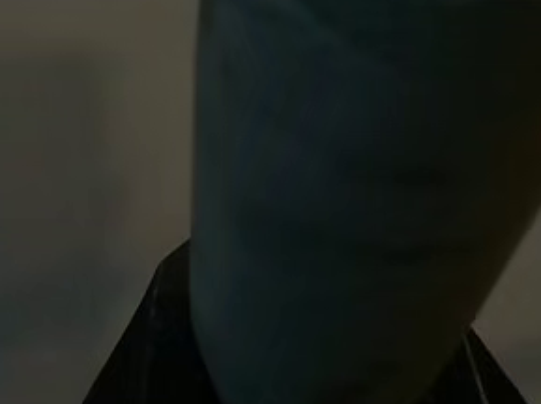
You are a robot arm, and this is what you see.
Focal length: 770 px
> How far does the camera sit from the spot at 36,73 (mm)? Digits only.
220
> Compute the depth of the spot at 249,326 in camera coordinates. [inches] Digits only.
2.5
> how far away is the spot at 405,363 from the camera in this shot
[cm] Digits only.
6.5
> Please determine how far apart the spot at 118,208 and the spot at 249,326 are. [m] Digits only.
0.218
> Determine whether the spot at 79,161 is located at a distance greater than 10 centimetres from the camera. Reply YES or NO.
YES.
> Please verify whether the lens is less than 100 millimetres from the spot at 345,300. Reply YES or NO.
YES.
